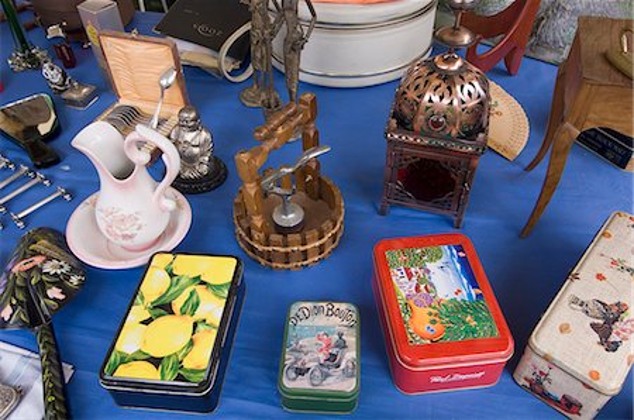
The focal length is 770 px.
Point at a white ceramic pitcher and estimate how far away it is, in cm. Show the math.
Pixel: (130, 183)
Endpoints: (107, 123), (147, 247)
Size in pixels = √((147 - 107)² + (247 - 123)²) = 130 px
True size ≈ 15.4 cm
Depth = focal length · true size / size in pixels = 770 · 15.4 / 130 = 91.2 cm
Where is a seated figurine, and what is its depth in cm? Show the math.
Pixel: (196, 154)
Endpoints: (185, 107), (204, 190)
Size in pixels = √((204 - 185)² + (190 - 107)²) = 85 px
True size ≈ 11.6 cm
Depth = focal length · true size / size in pixels = 770 · 11.6 / 85 = 105.1 cm
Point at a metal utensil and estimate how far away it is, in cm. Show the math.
Pixel: (164, 86)
Endpoints: (152, 127), (171, 68)
Size in pixels = √((171 - 152)² + (127 - 68)²) = 62 px
True size ≈ 7.8 cm
Depth = focal length · true size / size in pixels = 770 · 7.8 / 62 = 96.9 cm
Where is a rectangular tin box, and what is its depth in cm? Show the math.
Pixel: (438, 315)
Endpoints: (407, 238), (468, 386)
Size in pixels = √((468 - 407)² + (386 - 238)²) = 160 px
True size ≈ 17.7 cm
Depth = focal length · true size / size in pixels = 770 · 17.7 / 160 = 85.2 cm
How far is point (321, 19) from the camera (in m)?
1.16
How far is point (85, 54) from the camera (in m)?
1.35
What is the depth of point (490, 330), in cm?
84.0
